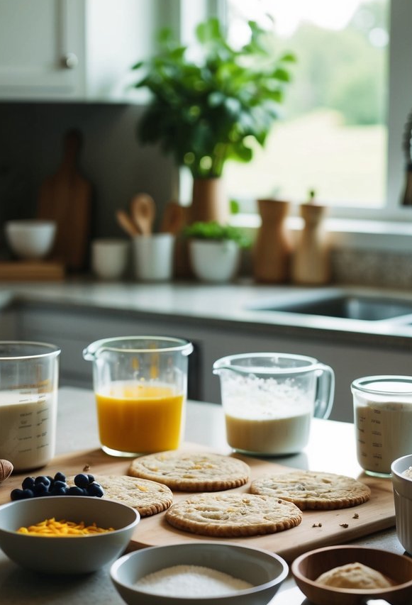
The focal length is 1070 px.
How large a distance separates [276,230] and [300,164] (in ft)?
1.14

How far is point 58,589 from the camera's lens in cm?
111

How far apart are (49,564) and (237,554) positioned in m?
0.19

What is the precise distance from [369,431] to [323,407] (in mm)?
168

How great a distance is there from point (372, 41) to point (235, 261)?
83 cm

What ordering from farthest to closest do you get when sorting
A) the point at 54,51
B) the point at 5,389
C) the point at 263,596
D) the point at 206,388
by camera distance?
the point at 54,51 → the point at 206,388 → the point at 5,389 → the point at 263,596

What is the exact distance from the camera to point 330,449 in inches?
63.4

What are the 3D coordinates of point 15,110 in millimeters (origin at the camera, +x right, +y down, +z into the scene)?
(-731, -734, 4095)

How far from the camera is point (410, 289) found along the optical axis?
129 inches

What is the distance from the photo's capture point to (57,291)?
3242 millimetres

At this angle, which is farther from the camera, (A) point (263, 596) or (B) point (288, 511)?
(B) point (288, 511)

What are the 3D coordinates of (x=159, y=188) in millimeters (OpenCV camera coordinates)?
(-163, -405, 3787)

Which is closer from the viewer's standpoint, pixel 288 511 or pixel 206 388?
pixel 288 511

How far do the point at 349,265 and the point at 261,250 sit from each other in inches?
11.3

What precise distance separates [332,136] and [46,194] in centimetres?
107

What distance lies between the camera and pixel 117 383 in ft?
5.24

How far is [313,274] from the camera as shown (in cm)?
336

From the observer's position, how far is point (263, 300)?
305 centimetres

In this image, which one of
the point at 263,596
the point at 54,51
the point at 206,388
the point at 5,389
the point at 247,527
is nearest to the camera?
the point at 263,596

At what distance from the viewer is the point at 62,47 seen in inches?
133

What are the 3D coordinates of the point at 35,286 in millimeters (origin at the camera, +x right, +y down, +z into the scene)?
(-536, -49, 3352)

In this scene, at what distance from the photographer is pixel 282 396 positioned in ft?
5.07

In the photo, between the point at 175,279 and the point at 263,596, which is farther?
the point at 175,279
